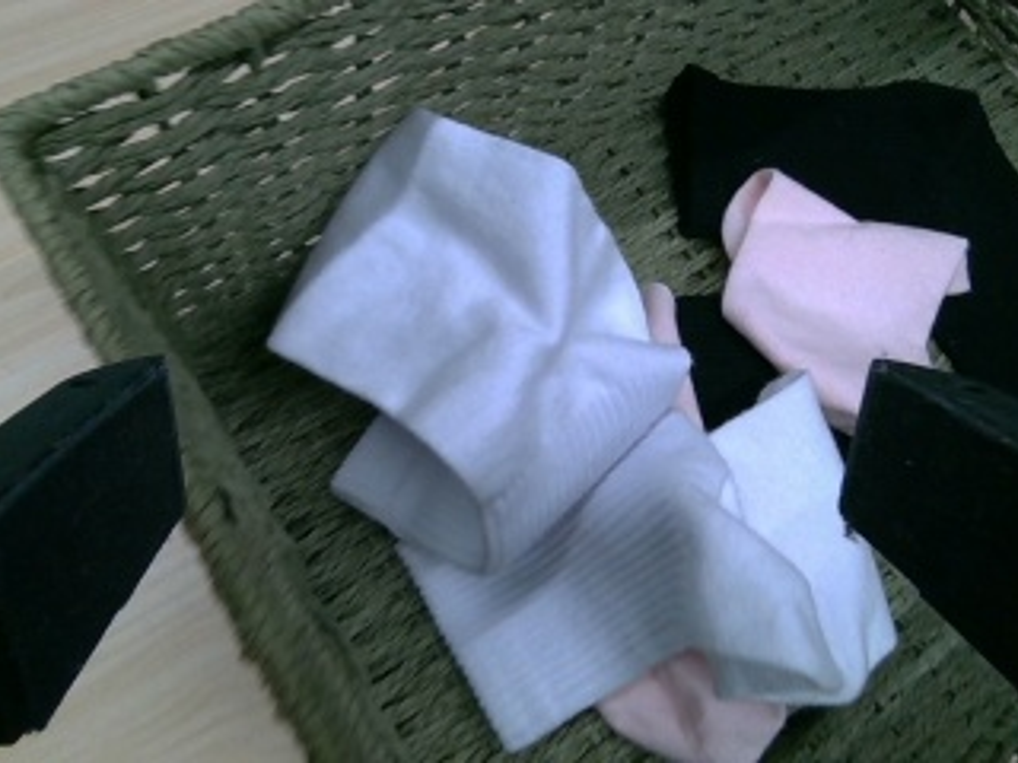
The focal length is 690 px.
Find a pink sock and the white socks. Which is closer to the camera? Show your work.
Pink sock: at (835, 287), depth ≈ 24.9 cm
White socks: at (491, 348), depth ≈ 17.2 cm
Depths: 17.2 < 24.9
Closer: white socks
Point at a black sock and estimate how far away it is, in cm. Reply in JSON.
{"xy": [905, 144], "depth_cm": 28.4}
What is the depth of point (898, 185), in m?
0.28
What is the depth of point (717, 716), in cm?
19.3
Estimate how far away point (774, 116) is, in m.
0.28
